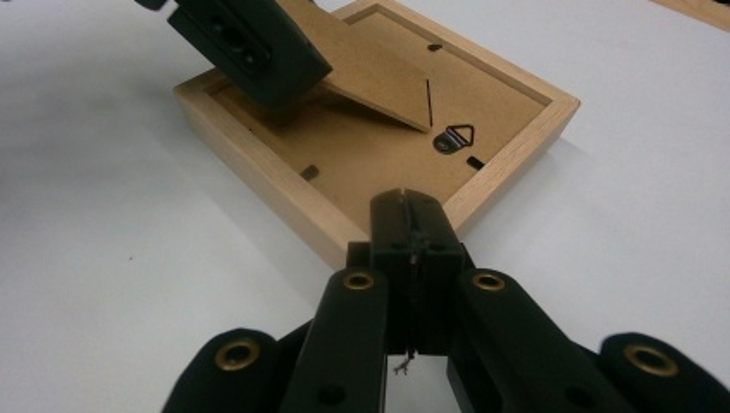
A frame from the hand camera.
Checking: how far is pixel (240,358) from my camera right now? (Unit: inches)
2.1
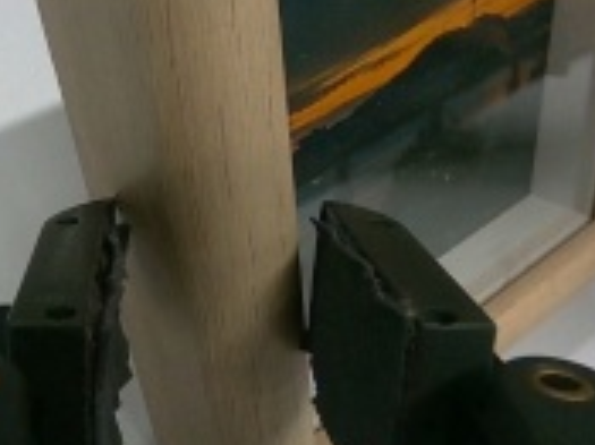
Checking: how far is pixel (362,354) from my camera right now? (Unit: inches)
3.2
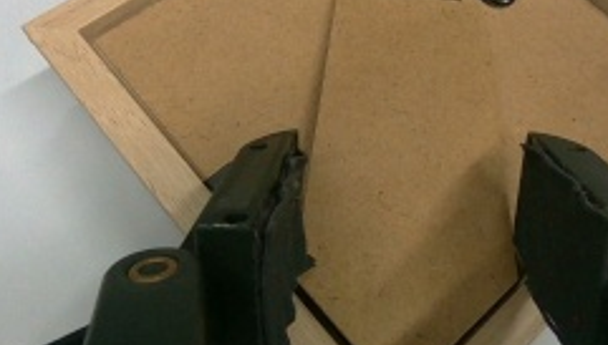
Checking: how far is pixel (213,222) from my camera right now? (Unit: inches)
2.8
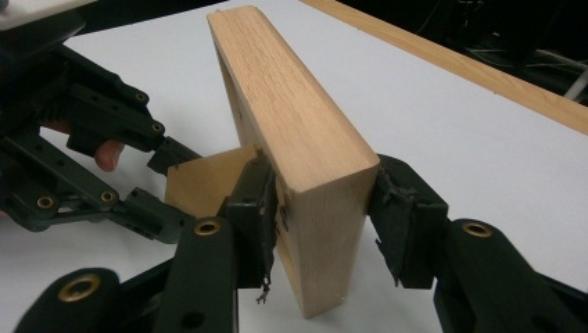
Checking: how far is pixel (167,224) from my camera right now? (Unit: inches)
5.8
